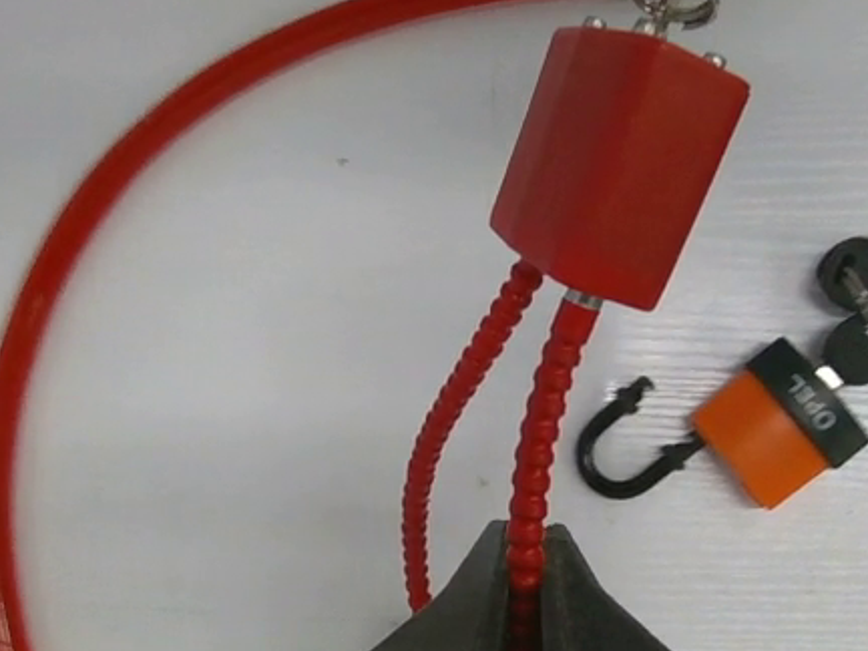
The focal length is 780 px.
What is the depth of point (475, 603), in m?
0.100
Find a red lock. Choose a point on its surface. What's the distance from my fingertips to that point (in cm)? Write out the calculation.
Where the fingertips would meet: pixel (522, 537), depth ~ 14.9 cm
Red lock: pixel (629, 125), depth ~ 8.9 cm
Forward = object depth - fingertip depth = 8.9 - 14.9 = -6.0 cm
Right of the fingertips ~ 1.4 cm
Down from the fingertips ~ -5.5 cm
Distance = sqrt(forward**2 + right**2 + down**2) = sqrt((-6.0)**2 + 1.4**2 + (-5.5)**2) = 8.3 cm
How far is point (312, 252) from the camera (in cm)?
28.8
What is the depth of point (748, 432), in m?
0.258
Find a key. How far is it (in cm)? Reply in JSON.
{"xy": [856, 268], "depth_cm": 26.1}
